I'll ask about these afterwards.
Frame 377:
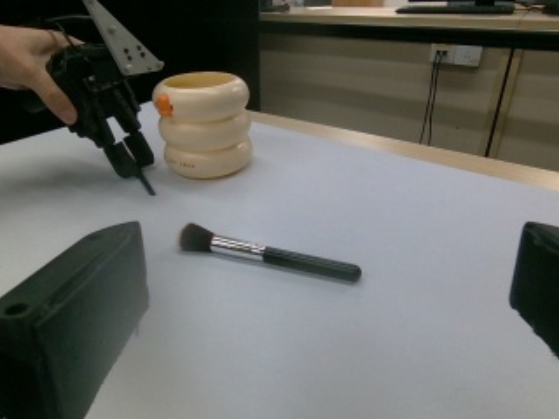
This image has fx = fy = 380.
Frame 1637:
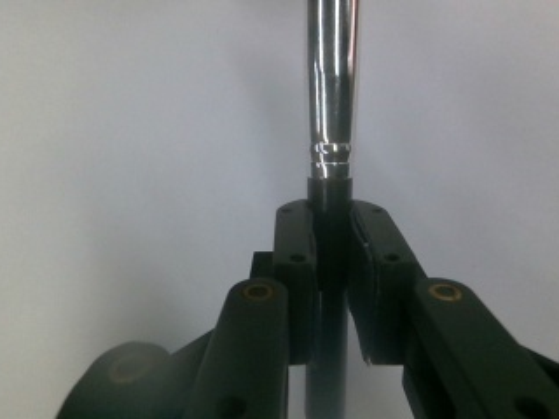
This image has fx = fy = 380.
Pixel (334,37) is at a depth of 2.9 in.
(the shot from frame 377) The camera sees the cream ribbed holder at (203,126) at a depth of 15.3 in.
